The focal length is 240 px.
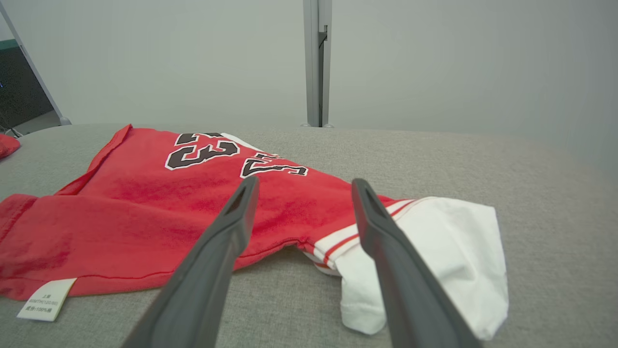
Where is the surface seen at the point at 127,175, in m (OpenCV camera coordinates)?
(-0.191, 0.005, 0.245)

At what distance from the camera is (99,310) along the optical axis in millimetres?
158

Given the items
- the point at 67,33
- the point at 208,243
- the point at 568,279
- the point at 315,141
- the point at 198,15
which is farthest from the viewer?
the point at 67,33

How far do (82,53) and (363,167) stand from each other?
3.150 ft

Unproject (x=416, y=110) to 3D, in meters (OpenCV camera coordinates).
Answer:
(0.297, -0.166, 0.644)

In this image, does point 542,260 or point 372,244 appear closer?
point 372,244

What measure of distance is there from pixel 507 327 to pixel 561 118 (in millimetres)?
721

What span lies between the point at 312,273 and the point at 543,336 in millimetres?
154

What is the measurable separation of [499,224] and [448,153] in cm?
13.1

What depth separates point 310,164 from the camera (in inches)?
11.75

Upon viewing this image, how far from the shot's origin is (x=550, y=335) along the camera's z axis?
0.138 m

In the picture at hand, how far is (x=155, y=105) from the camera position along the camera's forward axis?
2.542ft

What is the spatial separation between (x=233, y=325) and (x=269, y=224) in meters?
0.072

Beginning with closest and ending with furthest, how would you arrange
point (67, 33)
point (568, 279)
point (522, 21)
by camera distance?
1. point (568, 279)
2. point (522, 21)
3. point (67, 33)

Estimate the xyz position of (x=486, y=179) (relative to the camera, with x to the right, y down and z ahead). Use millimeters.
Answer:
(207, 10, 269)

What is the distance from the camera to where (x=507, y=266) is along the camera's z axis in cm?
17.8

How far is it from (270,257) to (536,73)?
0.741m

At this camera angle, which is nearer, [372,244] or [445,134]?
[372,244]

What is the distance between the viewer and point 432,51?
56.5 centimetres

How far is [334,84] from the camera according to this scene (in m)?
0.648

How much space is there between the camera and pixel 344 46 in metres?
0.593

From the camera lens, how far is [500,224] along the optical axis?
8.36 inches

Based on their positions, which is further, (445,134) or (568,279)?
(445,134)
